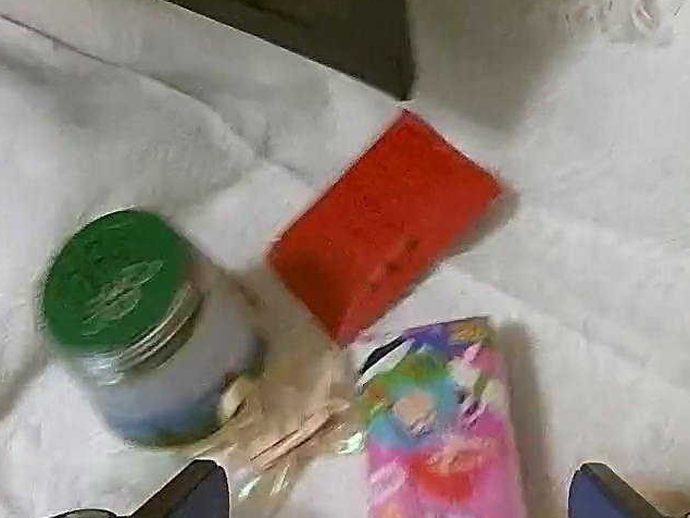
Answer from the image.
Question: Seen from the reverse side of a transparent slide of this photo, which side of the colourful tissue pack is the green-lidded jar on: right or left?
Answer: right

Question: Taking image rows numbered from the bottom, is the row of the colourful tissue pack minus the row of the green-lidded jar positive or negative?
Answer: negative

Question: If I poke the left side of the colourful tissue pack, as seen in the image, does it move closer to the green-lidded jar?
Answer: no

